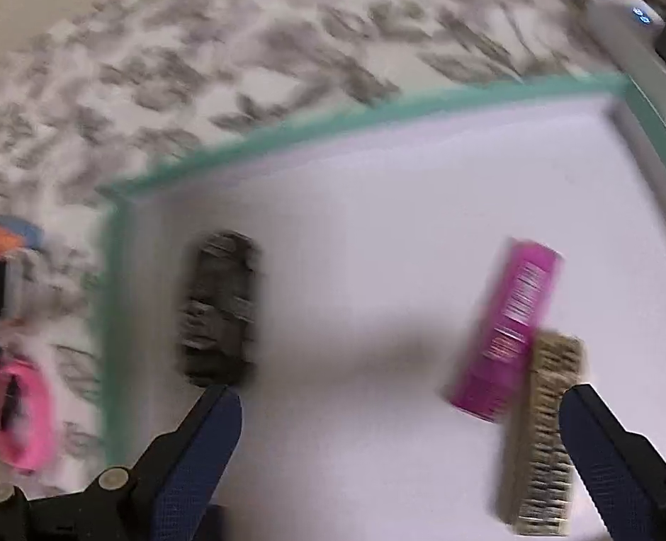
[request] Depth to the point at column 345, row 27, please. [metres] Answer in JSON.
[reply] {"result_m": 0.273}
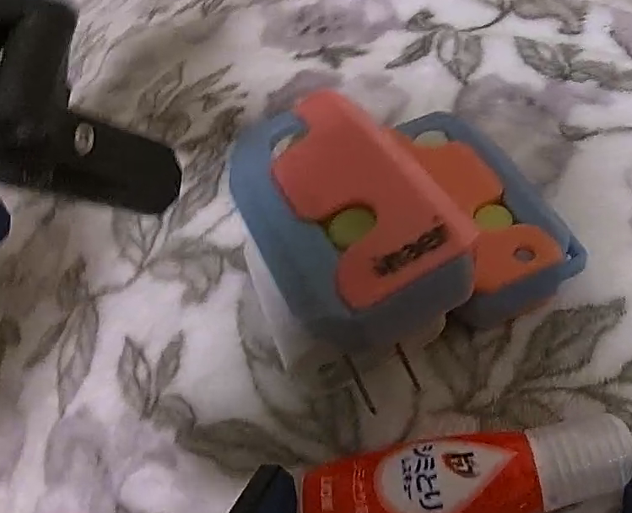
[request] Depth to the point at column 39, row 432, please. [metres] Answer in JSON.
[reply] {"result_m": 0.167}
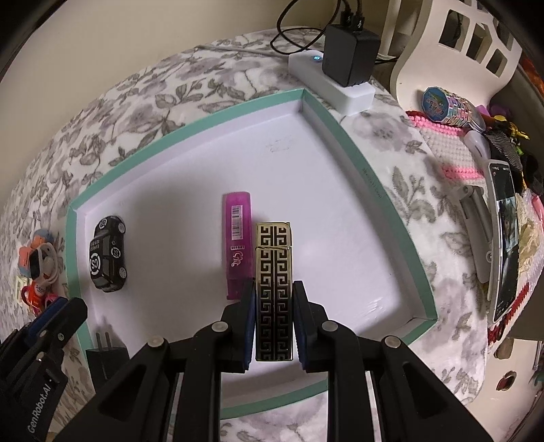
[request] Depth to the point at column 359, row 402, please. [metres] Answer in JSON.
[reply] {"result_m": 0.040}
